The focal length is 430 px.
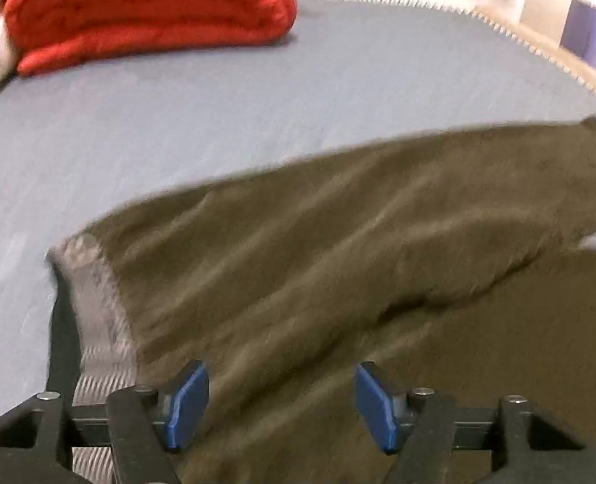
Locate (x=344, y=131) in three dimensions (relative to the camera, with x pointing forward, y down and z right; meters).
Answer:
(0.626, -0.164, 0.069)

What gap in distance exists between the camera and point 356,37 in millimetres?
981

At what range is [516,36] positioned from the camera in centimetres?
126.7

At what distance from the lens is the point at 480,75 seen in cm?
89.2

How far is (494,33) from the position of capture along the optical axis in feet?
4.099

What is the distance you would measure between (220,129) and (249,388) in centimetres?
42.2

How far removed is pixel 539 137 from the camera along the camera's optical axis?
0.661m

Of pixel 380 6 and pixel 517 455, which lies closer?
pixel 517 455

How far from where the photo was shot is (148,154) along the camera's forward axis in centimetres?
54.9

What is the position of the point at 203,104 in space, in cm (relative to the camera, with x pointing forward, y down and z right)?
(66.1, -22.3, -15.1)

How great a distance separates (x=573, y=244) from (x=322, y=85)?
0.498 m

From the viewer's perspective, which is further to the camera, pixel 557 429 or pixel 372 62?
pixel 372 62

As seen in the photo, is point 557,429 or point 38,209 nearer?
point 557,429

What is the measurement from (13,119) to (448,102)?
0.792 meters

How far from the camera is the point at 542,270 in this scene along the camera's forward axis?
1.322 feet

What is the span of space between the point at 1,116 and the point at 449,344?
800 millimetres

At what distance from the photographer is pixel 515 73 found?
0.954m

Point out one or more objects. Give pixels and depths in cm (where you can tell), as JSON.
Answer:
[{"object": "grey mattress", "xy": [10, 159], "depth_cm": 53.3}, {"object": "grey striped waistband", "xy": [99, 308]}]
